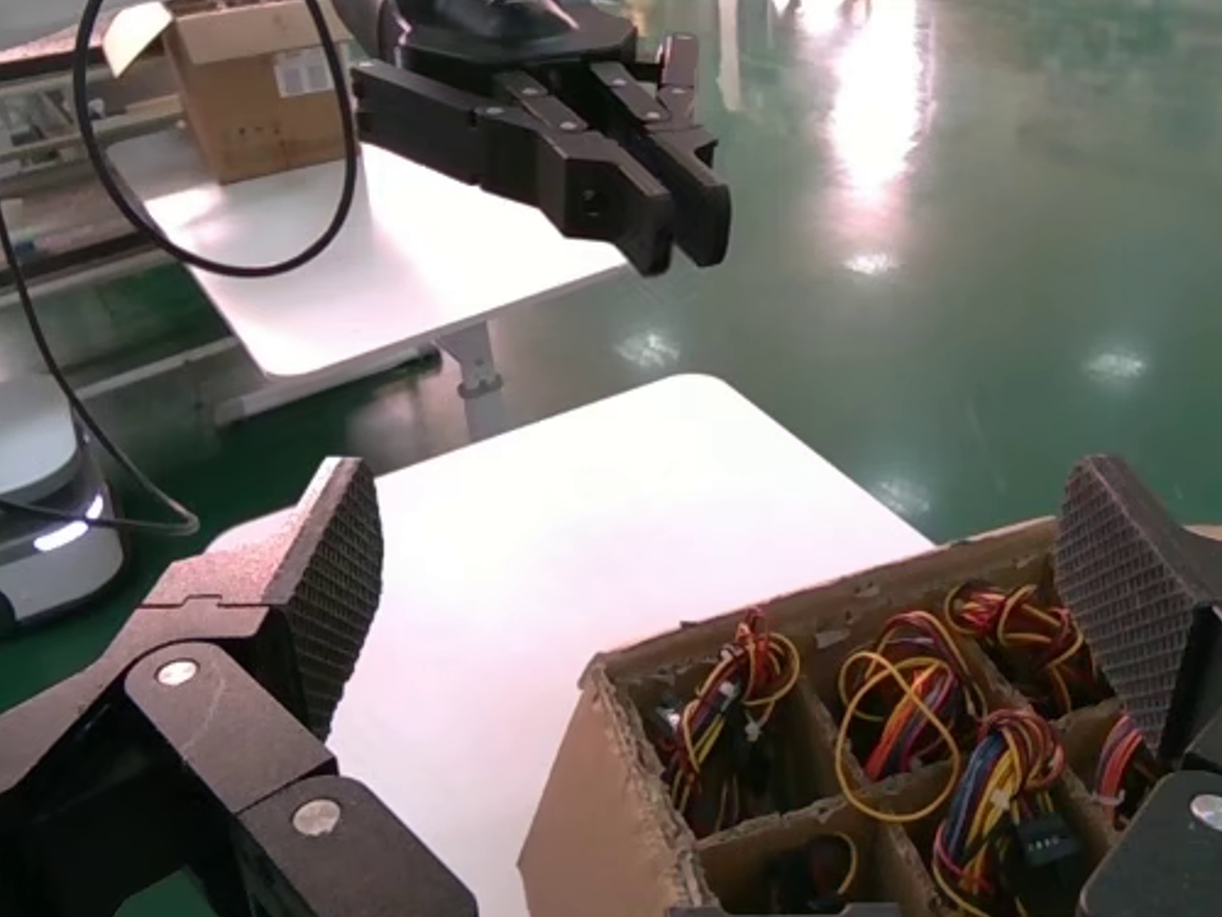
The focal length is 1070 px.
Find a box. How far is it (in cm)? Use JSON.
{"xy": [245, 52], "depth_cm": 185.6}
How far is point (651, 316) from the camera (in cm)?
252.2
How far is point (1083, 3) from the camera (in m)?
4.429
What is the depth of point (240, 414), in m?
2.236
